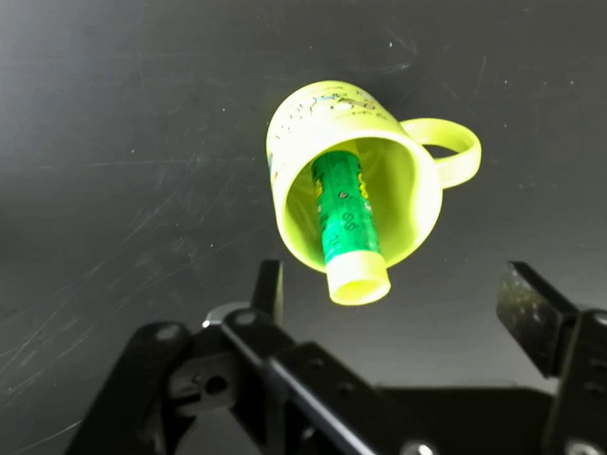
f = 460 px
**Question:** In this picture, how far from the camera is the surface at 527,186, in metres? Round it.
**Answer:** 0.36

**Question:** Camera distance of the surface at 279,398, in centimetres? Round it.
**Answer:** 9

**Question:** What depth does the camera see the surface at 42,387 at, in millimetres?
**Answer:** 408

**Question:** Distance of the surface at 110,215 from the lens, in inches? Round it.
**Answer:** 13

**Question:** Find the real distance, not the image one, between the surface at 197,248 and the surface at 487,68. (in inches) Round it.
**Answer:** 10

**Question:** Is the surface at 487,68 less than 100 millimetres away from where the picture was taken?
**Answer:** No.

